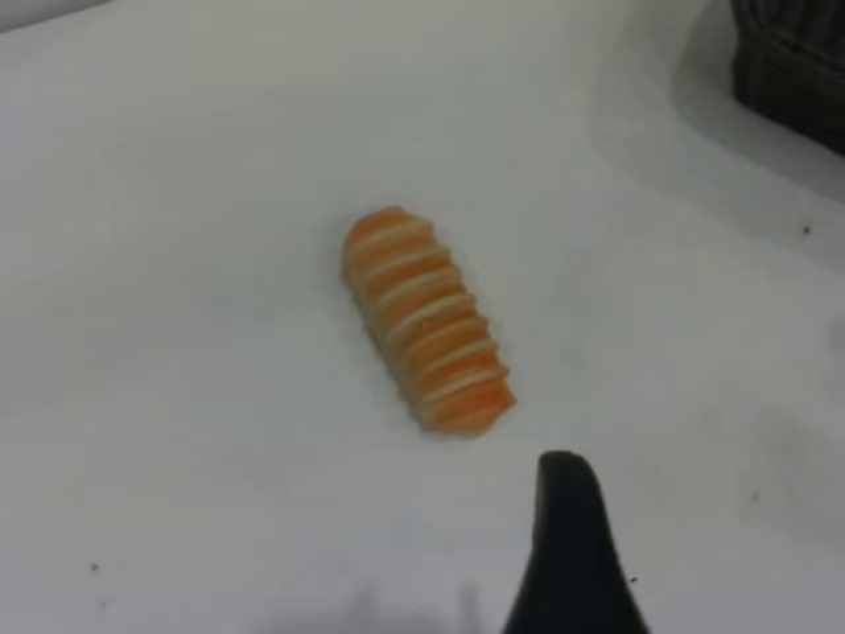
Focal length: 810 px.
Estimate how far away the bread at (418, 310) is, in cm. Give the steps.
Actual size ~ 14.7 cm
Opposite edges: (368, 215), (483, 432)
Size in the image = sqrt((483 - 368)**2 + (432 - 215)**2) = 246 px
Depth = focal length * actual size / size in the image = 810 * 14.7 / 246 = 48.4 cm
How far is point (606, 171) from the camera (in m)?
0.55
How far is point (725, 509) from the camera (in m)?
0.47
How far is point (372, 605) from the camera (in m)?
0.45
